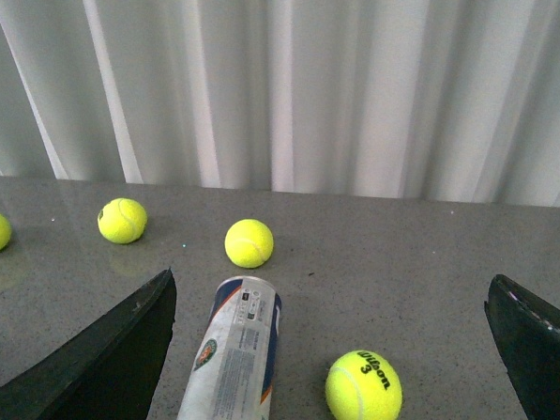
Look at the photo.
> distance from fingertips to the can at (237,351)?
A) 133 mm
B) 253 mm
B
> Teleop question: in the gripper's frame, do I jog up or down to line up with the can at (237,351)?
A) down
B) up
A
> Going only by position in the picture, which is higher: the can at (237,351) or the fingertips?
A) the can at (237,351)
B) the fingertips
B
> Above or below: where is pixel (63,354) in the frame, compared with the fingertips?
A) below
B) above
A
